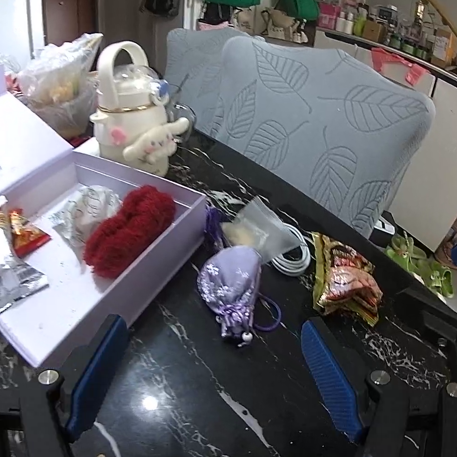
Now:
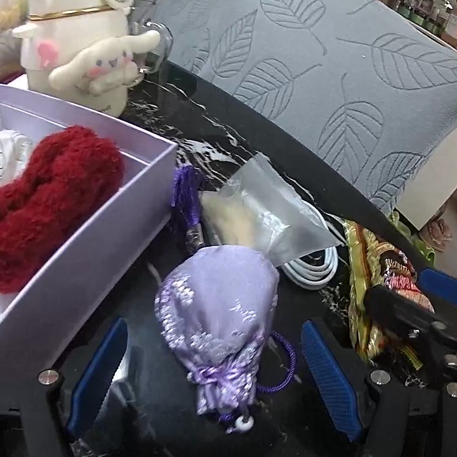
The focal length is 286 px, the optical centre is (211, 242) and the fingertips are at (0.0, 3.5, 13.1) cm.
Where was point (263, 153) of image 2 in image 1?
[263, 196]
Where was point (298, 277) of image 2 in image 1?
[282, 267]
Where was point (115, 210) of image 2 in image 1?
[174, 231]
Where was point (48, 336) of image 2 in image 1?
[138, 297]
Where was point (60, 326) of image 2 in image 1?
[144, 293]
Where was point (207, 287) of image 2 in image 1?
[225, 265]
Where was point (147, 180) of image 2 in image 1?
[190, 216]
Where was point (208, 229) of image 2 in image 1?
[226, 242]
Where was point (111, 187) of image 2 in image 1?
[170, 219]
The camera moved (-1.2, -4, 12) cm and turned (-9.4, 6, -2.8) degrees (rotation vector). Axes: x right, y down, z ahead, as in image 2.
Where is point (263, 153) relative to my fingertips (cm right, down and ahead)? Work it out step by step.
Match in image 1: (263, 196)
Lens distortion: small
With the camera's turn undone = (263, 196) rotated by (9.4, -6, 2.8) degrees = (237, 149)
Disparity in x = 237 − 263 = -26 px
Pixels from centre = 237 − 211 = 26 px
Depth = (focal length × move right − pixels from centre × move ahead) / disparity = (286 × (-1.2) − 26 × 12) / (-26) = (-343.2 − 312) / (-26) = -655.2 / (-26) = 25.2 cm
Right of the camera ≈ 4.8 cm
Down from the camera ≈ -8.2 cm
From the fingertips = (right, down, depth) − fingertips = (4.8, -8.2, 25.2) − (0.0, 3.5, 13.1) = (4.8, -11.7, 12.1) cm
If I closed now, would that point be between the fingertips? no
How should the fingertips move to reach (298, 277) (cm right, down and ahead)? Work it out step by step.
Match in image 1: (282, 267)
Lens distortion: small
With the camera's turn undone = (282, 267) rotated by (9.4, -6, 2.8) degrees = (251, 223)
Disparity in y = 223 − 277 = -54 px
Pixels from centre = 223 − 242 = -19 px
Depth = (focal length × move down − pixels from centre × move ahead) / disparity = (286 × (-4) − (-19) × 12) / (-54) = (-1144 − (-228)) / (-54) = -916 / (-54) = 17.0 cm
Right of the camera ≈ 5.3 cm
Down from the camera ≈ 2.1 cm
From the fingertips = (right, down, depth) − fingertips = (5.3, 2.1, 17.0) − (0.0, 3.5, 13.1) = (5.3, -1.4, 3.9) cm
If I closed now, would that point be between the fingertips? no
